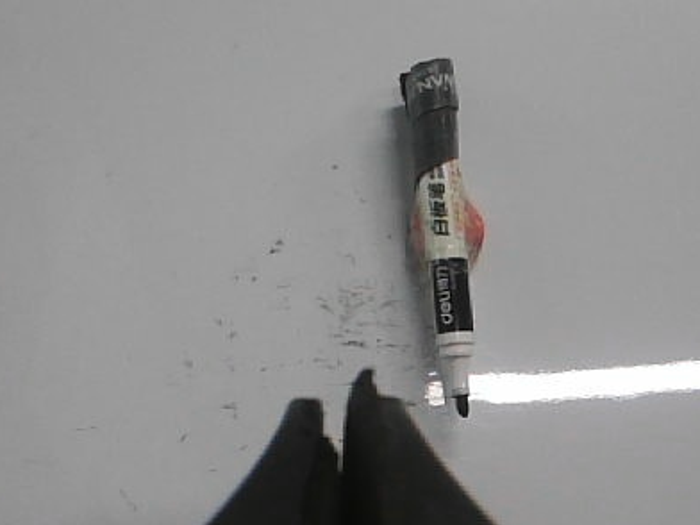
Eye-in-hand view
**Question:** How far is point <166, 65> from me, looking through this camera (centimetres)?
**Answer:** Roughly 37.1 cm

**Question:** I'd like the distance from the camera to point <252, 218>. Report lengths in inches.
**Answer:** Roughly 14.0 in

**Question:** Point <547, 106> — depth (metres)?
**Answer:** Roughly 0.364 m

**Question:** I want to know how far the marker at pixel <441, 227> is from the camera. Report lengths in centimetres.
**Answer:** Roughly 32.6 cm

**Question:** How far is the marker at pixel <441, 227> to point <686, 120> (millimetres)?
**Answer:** Roughly 118 mm

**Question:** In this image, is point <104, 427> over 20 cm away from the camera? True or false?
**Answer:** True

